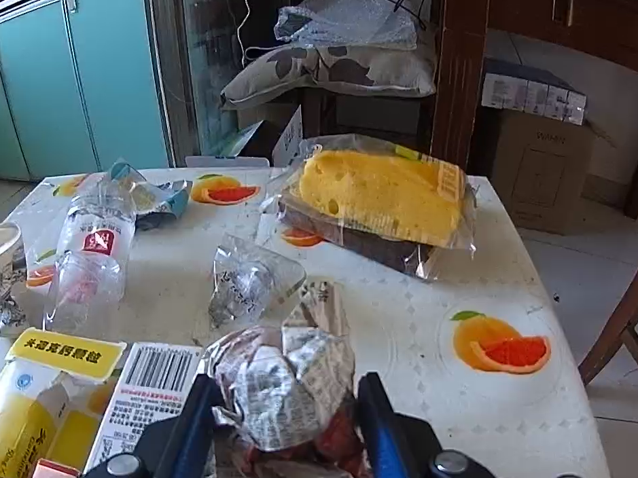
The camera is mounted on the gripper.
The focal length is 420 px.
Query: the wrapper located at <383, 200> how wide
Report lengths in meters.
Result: 0.086 m
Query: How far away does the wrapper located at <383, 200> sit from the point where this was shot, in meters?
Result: 0.277 m
